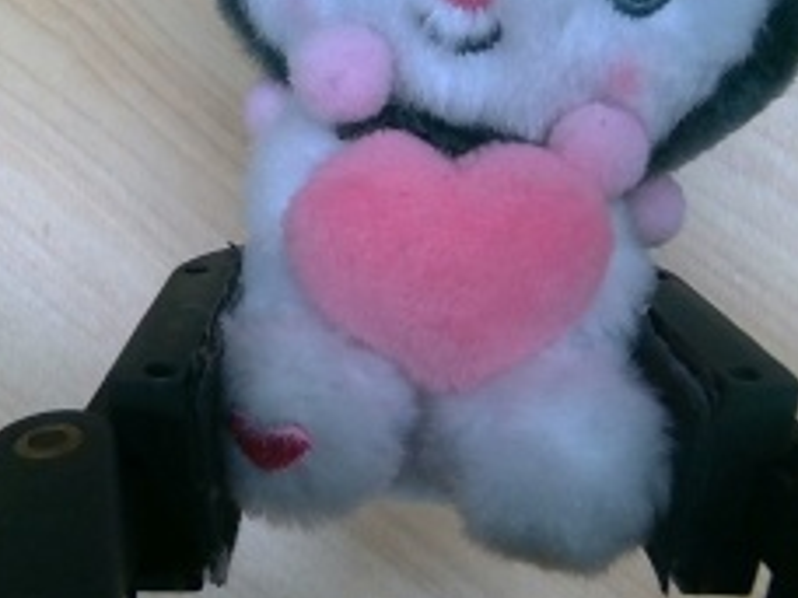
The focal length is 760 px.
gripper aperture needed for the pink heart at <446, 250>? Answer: I'd put it at 1.0 in.
